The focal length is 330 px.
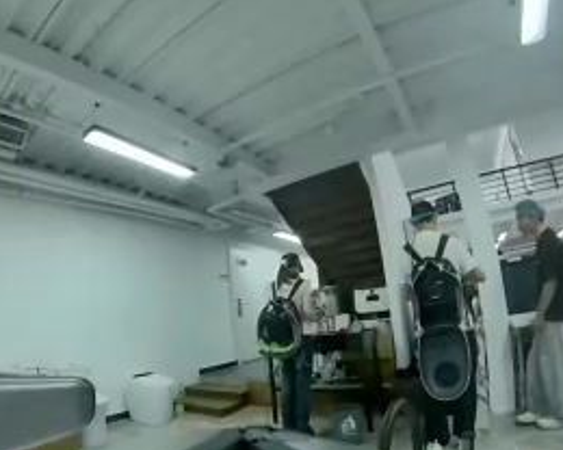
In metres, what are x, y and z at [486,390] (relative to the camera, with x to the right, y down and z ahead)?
(1.627, 1.226, 2.166)

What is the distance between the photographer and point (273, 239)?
640.2cm

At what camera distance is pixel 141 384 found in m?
2.95

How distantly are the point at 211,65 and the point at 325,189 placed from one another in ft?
7.79

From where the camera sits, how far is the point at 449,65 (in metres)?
2.54

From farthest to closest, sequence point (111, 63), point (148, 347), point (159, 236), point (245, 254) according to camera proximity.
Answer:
1. point (245, 254)
2. point (159, 236)
3. point (148, 347)
4. point (111, 63)

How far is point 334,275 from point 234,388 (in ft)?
7.63

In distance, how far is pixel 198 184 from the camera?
163.14 inches

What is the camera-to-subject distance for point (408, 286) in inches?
82.37

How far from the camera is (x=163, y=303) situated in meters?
3.92

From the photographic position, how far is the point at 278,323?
2.34 m

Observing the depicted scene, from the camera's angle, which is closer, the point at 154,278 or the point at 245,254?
the point at 154,278

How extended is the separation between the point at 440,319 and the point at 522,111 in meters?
2.21

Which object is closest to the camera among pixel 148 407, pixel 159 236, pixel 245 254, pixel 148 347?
pixel 148 407

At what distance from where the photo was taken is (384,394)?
2.79m

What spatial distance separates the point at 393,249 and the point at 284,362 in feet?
5.54

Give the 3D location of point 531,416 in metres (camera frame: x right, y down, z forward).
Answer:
(1.962, 1.375, 1.955)

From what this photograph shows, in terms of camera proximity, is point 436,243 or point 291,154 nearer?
point 436,243

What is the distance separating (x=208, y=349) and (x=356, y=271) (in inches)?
97.81

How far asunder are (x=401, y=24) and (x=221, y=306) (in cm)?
422.1

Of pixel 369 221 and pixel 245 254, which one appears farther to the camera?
pixel 245 254

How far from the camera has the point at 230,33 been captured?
2.01 m

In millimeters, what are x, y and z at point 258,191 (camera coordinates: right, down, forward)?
(-275, -417, 4030)
